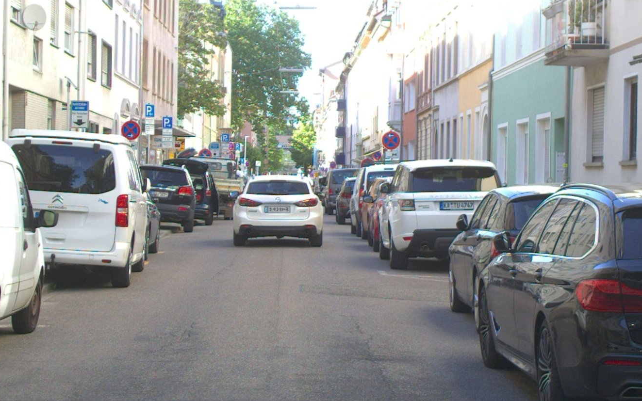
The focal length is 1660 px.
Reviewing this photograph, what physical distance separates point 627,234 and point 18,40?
1092 inches

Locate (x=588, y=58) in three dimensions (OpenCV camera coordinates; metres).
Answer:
(4.96, -2.61, 31.01)

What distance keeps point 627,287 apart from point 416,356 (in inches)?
185

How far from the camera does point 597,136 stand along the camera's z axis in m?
32.9

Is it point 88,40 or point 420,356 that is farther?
point 88,40

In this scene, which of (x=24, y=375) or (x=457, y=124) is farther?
(x=457, y=124)

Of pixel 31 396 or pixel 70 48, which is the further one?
pixel 70 48

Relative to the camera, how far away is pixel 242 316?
56.3 feet

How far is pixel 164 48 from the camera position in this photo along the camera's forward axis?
7264 centimetres

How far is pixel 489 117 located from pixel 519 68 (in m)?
6.96

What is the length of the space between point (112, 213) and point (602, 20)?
41.8ft

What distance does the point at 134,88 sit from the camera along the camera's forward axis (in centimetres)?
6066

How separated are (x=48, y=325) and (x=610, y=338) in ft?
24.6

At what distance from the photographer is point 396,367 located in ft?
42.7

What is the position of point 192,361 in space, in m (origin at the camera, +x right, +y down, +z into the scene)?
(-1.01, 1.26, 13.12)

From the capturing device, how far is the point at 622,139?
30.2 meters

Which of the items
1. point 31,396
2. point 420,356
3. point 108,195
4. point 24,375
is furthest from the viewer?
point 108,195

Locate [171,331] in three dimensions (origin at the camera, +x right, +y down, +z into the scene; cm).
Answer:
(-141, 122, 1558)

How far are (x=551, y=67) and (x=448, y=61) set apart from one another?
2657 centimetres

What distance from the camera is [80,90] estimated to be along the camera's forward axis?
45971 mm

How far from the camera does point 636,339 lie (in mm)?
9272

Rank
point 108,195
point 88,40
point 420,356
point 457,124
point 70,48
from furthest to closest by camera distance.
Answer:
1. point 457,124
2. point 88,40
3. point 70,48
4. point 108,195
5. point 420,356

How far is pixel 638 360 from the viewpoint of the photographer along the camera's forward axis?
934 centimetres
